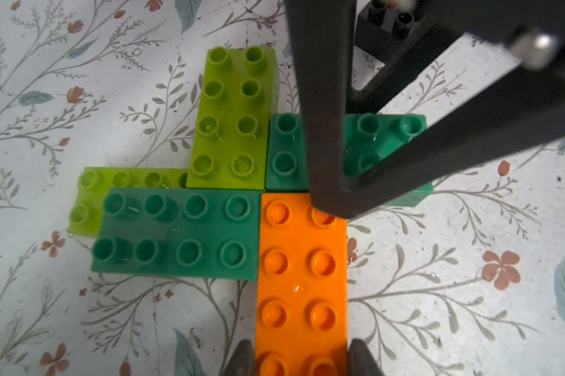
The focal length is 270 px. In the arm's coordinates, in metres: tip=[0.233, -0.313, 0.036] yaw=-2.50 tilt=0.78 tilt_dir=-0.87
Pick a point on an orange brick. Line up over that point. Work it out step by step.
Orange brick: at (301, 301)
Spot straight below the gripper: (305, 353)
Offset right in the image ≈ 0.000 m
Offset up in the image ≈ 0.016 m
Image right, in the arm's axes = (cos(yaw), sin(yaw)) = (cos(-2.50), sin(-2.50)) = (-0.801, -0.598)
Image up, in the arm's axes = (-sin(yaw), cos(yaw)) = (0.598, -0.801)
Move = offset right · image right + offset up · image up = 0.000 · (-0.801, -0.598) + 0.016 · (0.598, -0.801) = (0.010, -0.013) m
Goal = tip + move = (0.233, -0.313) + (0.010, -0.013) = (0.243, -0.326) m
Distance to move = √(0.010² + (-0.013)²) = 0.016 m
Lined up before the move (within 0.02 m)? 0.016 < 0.02, so yes
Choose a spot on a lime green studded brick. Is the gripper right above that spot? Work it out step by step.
Lime green studded brick: at (238, 105)
Spot straight below the gripper: (305, 353)
Offset right in the image ≈ -0.025 m
Offset up in the image ≈ 0.085 m
Image right, in the arm's axes = (cos(yaw), sin(yaw)) = (cos(-2.50), sin(-2.50)) = (-0.801, -0.598)
Image up, in the arm's axes = (-sin(yaw), cos(yaw)) = (0.598, -0.801)
Move = offset right · image right + offset up · image up = -0.025 · (-0.801, -0.598) + 0.085 · (0.598, -0.801) = (0.071, -0.053) m
Goal = tip + move = (0.233, -0.313) + (0.071, -0.053) = (0.304, -0.366) m
Distance to move = √(0.071² + (-0.053)²) = 0.089 m
Lined up (within 0.02 m)? 0.089 ≥ 0.02, so no
